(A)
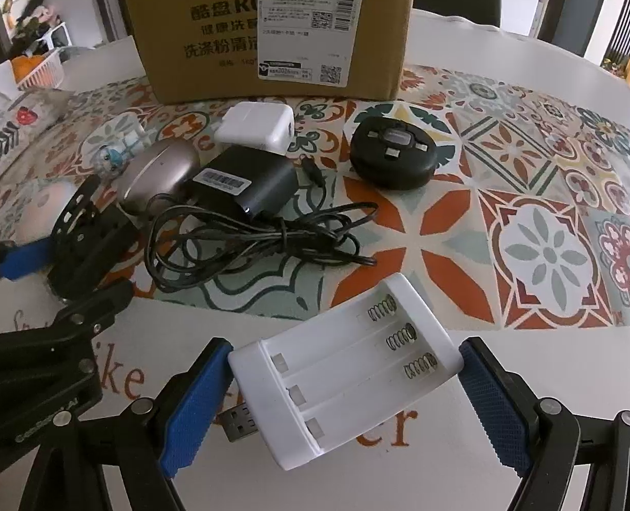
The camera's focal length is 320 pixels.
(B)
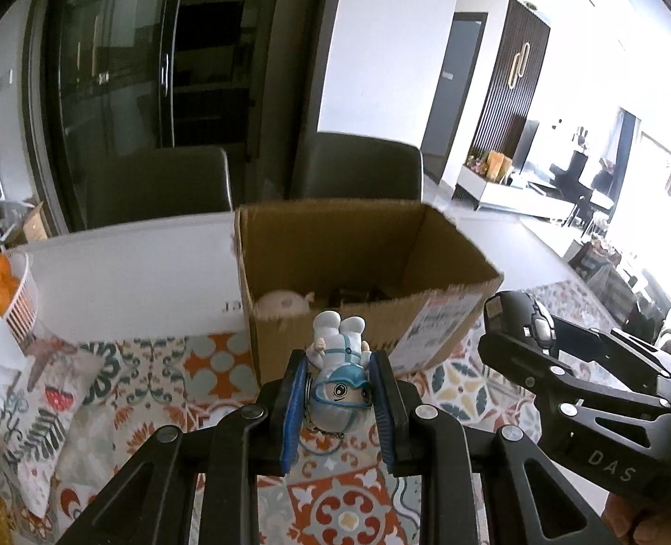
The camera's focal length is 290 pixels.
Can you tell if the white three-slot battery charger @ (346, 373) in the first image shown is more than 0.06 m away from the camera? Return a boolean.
True

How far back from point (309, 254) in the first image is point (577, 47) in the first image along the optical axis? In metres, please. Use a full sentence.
The camera's distance to point (577, 47) in the first image is greater than its distance to point (309, 254) in the first image by 1.738 m.

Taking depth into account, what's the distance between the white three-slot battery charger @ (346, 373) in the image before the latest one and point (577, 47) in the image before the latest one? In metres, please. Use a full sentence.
Between the white three-slot battery charger @ (346, 373) in the image before the latest one and point (577, 47) in the image before the latest one, the distance is 3.984 m.

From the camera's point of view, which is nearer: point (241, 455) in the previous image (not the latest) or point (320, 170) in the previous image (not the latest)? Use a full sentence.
Looking at point (241, 455) in the previous image (not the latest) and point (320, 170) in the previous image (not the latest), the camera sits closer to point (241, 455) in the previous image (not the latest).

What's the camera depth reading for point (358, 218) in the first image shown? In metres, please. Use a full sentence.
As far as I can tell, point (358, 218) in the first image shown is 0.176 m from the camera.

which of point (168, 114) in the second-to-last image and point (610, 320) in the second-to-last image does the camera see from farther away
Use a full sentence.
Ranking point (168, 114) in the second-to-last image and point (610, 320) in the second-to-last image by depth, the farther comes out as point (168, 114) in the second-to-last image.

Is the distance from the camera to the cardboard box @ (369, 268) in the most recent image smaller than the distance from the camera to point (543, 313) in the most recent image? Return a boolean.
False

